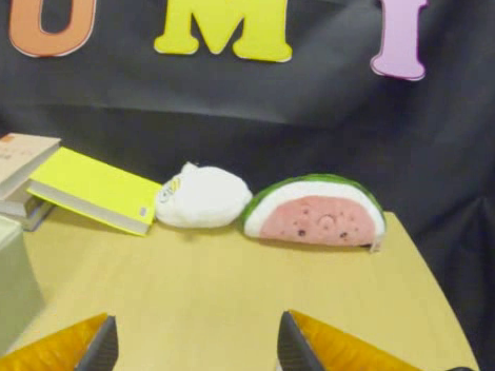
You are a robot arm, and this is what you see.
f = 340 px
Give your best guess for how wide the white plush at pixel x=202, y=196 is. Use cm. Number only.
19.9
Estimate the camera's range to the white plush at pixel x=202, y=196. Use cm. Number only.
67.4
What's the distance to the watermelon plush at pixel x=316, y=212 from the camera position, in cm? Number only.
63.7
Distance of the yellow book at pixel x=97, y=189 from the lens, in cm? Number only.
68.8
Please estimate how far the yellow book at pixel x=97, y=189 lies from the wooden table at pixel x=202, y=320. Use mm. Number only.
381
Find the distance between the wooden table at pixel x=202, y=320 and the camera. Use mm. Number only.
464
